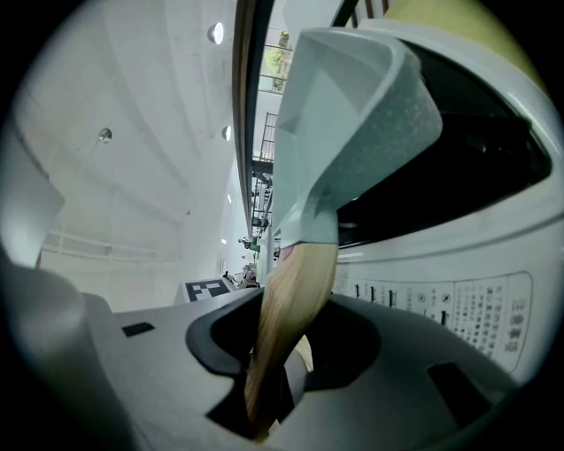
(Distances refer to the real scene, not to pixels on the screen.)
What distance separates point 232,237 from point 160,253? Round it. distance from point 232,237 to point 160,253 is roughly 3.4m
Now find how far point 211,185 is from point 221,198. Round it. Straight-line distance, point 221,198 to point 211,185: 0.6m.
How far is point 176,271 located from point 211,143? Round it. Point 176,271 and point 211,143 are 5.2m apart.
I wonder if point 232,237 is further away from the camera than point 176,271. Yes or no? Yes
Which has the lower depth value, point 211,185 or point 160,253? Of the two, point 211,185 and point 160,253, the one nearest the camera is point 160,253.
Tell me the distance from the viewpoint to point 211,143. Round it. The camera depth at point 211,143 is 4.7m.
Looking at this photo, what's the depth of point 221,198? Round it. Along the camera's viewing axis, point 221,198 is 4.8m out.
